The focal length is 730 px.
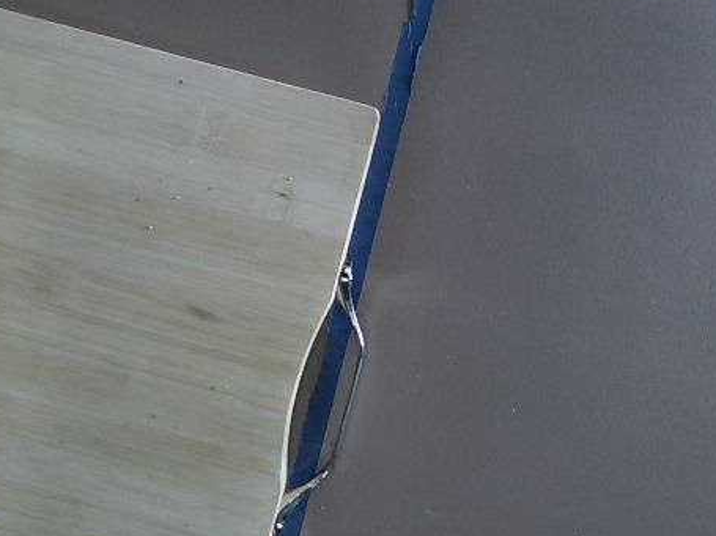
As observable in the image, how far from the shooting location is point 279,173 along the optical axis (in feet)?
0.976

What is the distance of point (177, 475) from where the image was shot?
0.310m

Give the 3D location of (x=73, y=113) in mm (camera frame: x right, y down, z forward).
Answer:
(-117, -64, 297)

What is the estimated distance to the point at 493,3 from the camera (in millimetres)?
298

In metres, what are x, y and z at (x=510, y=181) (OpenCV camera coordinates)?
(0.064, -0.037, 0.305)

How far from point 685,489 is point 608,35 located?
196mm

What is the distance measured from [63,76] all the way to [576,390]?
25.2 centimetres

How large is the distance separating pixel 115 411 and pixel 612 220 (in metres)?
0.223

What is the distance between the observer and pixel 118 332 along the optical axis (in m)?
0.305

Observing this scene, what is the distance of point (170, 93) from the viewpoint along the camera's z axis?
0.296 m

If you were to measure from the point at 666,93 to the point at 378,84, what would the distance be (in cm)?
12.0

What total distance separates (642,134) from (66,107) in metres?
0.240

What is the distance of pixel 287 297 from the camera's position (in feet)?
0.991

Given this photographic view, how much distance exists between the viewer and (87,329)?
0.305 meters

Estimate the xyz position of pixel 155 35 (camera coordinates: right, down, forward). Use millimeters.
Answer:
(-86, -99, 303)

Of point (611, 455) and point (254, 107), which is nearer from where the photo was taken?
point (254, 107)

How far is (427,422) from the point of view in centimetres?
31.7

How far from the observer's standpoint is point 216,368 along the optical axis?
1.003 ft

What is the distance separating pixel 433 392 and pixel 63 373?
0.156 m
